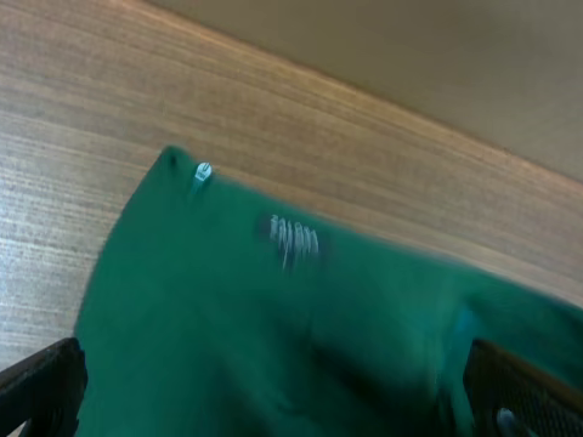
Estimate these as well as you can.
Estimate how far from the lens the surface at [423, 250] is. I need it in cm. 30.1 cm
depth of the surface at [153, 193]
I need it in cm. 24.0 cm
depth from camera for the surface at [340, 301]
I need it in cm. 26.4 cm
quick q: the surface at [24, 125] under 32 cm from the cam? yes
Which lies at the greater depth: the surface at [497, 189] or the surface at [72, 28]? the surface at [497, 189]
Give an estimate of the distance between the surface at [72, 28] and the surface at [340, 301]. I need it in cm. 24.9 cm
